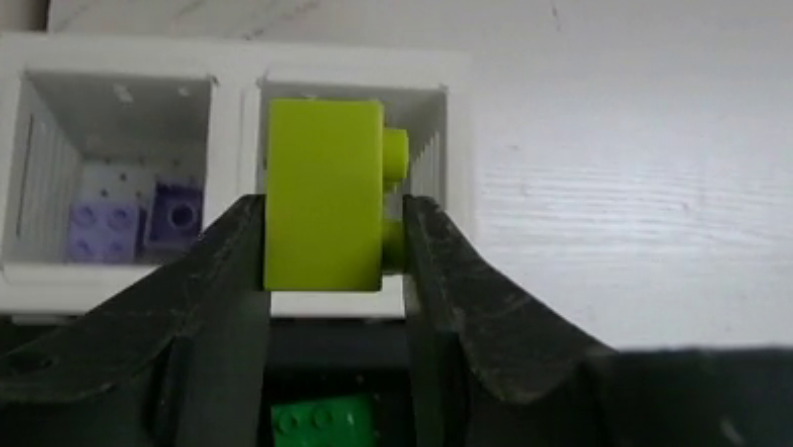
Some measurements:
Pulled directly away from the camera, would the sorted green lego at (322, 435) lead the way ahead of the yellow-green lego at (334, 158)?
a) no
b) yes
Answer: b
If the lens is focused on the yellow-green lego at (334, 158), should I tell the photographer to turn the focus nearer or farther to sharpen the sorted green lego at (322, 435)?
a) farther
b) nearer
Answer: a
